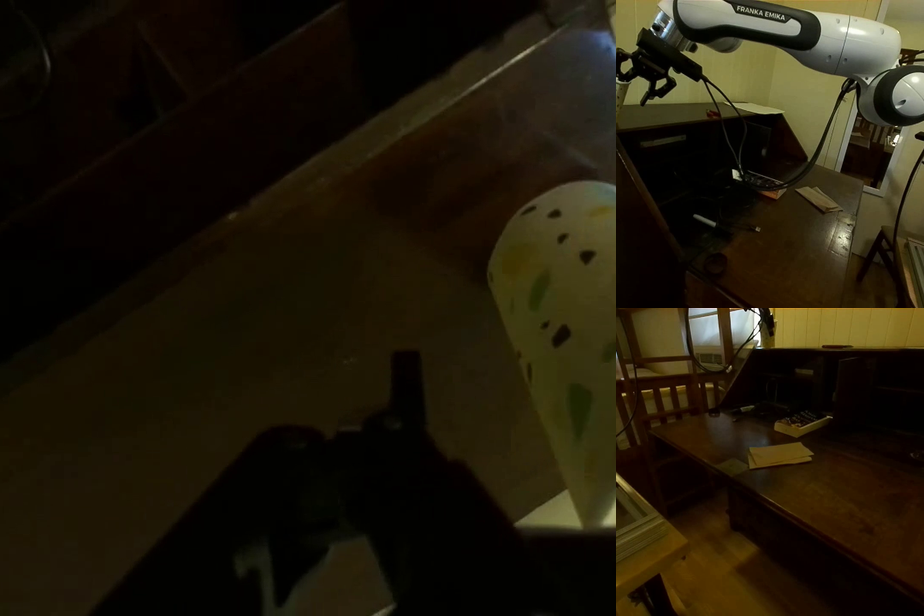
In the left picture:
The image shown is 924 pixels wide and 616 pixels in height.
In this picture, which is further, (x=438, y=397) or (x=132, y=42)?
(x=132, y=42)

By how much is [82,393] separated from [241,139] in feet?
0.456

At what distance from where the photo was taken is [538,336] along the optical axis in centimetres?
16.6

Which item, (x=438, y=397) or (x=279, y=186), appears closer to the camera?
(x=279, y=186)

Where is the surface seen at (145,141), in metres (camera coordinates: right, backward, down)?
(-0.067, -0.275, -0.070)

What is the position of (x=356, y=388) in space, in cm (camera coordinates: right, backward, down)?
(1.9, -23.5, 3.0)

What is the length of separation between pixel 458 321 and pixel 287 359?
0.214 ft

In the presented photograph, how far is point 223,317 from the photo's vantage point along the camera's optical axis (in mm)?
194

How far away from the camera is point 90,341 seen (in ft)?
0.608

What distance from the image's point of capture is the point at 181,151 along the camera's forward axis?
281 mm

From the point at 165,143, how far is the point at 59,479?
141 millimetres

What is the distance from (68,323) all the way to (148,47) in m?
0.248

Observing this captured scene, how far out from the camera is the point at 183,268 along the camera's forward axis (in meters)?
0.180

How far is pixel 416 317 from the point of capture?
220 mm

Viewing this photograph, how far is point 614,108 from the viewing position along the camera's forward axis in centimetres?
18.6

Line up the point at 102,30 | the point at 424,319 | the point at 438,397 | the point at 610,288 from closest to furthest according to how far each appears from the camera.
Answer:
the point at 610,288 → the point at 424,319 → the point at 438,397 → the point at 102,30

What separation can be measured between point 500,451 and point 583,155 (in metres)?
0.159

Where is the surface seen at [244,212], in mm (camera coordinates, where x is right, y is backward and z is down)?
(-17, -178, -26)

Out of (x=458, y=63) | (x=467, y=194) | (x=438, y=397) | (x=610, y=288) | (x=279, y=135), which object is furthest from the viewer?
(x=279, y=135)

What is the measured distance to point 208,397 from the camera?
0.699 feet

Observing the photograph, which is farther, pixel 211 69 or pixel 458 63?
pixel 211 69

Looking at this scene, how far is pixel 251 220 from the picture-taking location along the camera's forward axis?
177 millimetres

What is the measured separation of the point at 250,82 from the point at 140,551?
0.195 m
